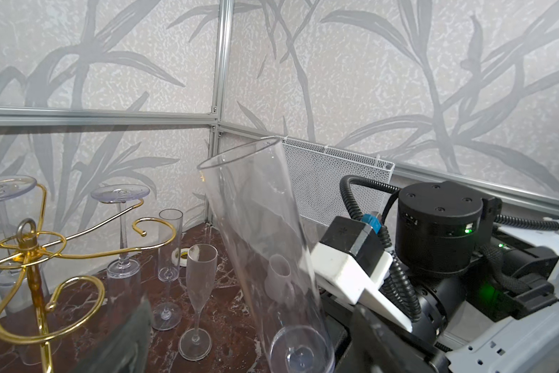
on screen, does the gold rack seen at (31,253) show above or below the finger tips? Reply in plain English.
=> The gold rack seen at (31,253) appears above the finger tips in the picture.
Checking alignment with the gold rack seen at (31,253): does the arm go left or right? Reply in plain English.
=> It's left for the gold rack.
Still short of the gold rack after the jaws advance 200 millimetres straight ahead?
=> no
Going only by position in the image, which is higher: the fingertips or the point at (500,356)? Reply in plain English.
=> The fingertips are higher in the image.
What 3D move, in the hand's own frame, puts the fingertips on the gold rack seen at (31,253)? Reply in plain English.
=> Move the gripper 200 millimetres to the left, 64 millimetres down and 106 millimetres forward.
